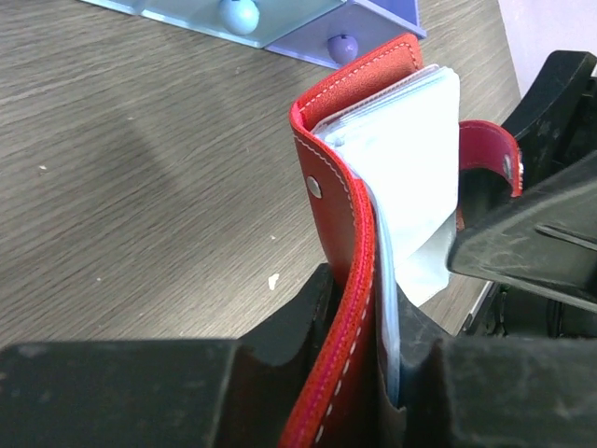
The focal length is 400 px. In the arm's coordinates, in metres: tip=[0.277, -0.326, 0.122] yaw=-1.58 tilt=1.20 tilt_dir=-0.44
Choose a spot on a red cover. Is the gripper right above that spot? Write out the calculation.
Red cover: pixel (332, 420)
Spot straight below the gripper: (207, 276)
Offset right in the picture ≈ -0.061 m, ignoring height (the point only appears right of the landing spot because of the viewpoint)
Offset up in the picture ≈ -0.025 m
Picture right, in the arm's axes = (cos(yaw), sin(yaw)) = (cos(-1.58), sin(-1.58)) = (-0.009, -1.000)
Picture up, in the arm's axes = (-sin(yaw), cos(yaw)) = (1.000, -0.009)
Move = offset right · picture right + offset up · picture up = -0.061 · (-0.009, -1.000) + (-0.025) · (1.000, -0.009) = (-0.024, 0.061) m
New position = tip + move = (0.277, -0.326) + (-0.024, 0.061) = (0.253, -0.265) m
Length of the move = √((-0.024)² + 0.061²) = 0.066 m
Lined up (within 0.02 m)? 0.066 ≥ 0.02, so no
